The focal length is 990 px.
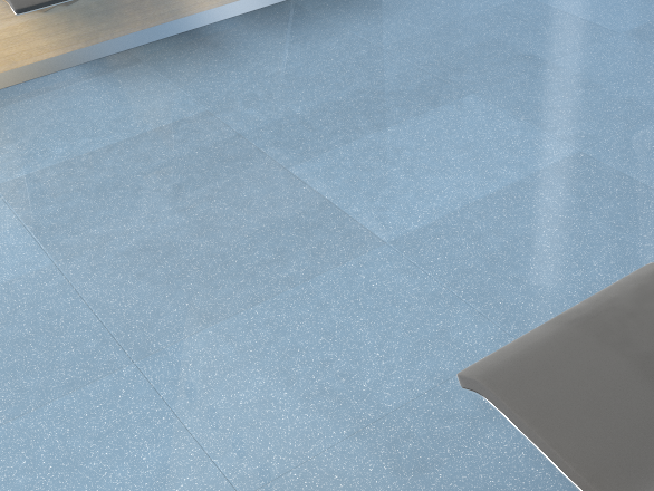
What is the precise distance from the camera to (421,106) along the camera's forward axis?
3.24 m

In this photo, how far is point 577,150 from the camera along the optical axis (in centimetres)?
296

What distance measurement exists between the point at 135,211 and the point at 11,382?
70 cm

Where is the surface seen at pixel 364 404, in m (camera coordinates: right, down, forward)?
(0.08, 0.34, 2.16)

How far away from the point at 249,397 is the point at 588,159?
52.2 inches

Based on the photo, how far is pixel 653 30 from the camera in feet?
11.9

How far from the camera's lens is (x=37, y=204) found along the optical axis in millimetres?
2889

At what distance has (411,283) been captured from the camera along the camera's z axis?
8.17ft

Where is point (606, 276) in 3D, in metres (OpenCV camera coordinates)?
(0.70, 0.08, 2.47)

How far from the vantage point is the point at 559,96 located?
3243mm

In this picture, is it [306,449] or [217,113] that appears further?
[217,113]

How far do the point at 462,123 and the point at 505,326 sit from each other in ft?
3.22

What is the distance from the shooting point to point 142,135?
3.19 meters

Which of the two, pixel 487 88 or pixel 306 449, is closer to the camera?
pixel 306 449

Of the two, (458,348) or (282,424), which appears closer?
(282,424)

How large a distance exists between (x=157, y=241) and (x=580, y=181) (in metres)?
1.21

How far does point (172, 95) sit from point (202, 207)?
732mm

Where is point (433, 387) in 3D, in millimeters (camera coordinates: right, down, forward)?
(234, 310, 2195)

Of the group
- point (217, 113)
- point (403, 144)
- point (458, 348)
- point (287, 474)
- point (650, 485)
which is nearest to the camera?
point (650, 485)

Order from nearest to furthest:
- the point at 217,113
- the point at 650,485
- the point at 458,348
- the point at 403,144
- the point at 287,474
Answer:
the point at 650,485 < the point at 287,474 < the point at 458,348 < the point at 403,144 < the point at 217,113

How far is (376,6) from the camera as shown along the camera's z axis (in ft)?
13.0

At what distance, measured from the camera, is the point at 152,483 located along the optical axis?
202cm

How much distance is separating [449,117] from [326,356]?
1.17m
